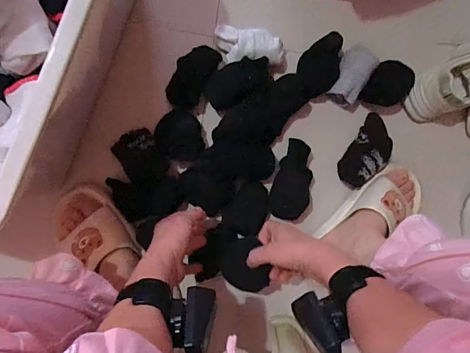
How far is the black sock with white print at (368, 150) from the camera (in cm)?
64.3
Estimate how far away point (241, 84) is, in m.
0.608
